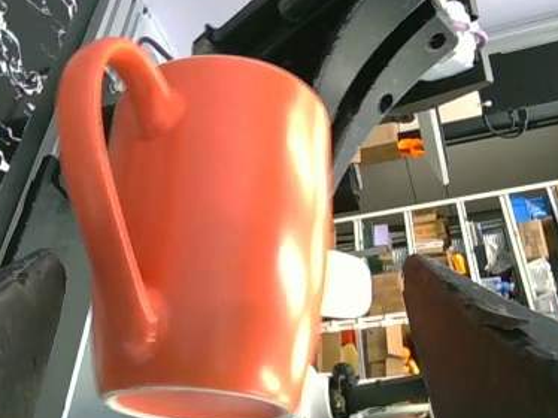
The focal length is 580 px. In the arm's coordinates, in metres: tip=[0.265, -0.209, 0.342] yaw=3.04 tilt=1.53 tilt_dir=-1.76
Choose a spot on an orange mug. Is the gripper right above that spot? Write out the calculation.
Orange mug: at (209, 250)
Spot straight below the gripper: (175, 266)
Offset right in the image: about 0.004 m
Offset up in the image: about 0.006 m
Image right, in the arm's axes = (cos(yaw), sin(yaw)) = (cos(3.04), sin(3.04)) = (-0.995, 0.101)
Image up, in the arm's axes = (-sin(yaw), cos(yaw)) = (-0.101, -0.995)
Move = offset right * image right + offset up * image up = 0.004 * (-0.995, 0.101) + 0.006 * (-0.101, -0.995) = (-0.005, -0.006) m
Goal = tip + move = (0.265, -0.209) + (-0.005, -0.006) = (0.260, -0.215) m
Length of the move = sqrt((-0.005)^2 + (-0.006)^2) = 0.008 m
Lined up (within 0.02 m)? 0.008 < 0.02, so yes
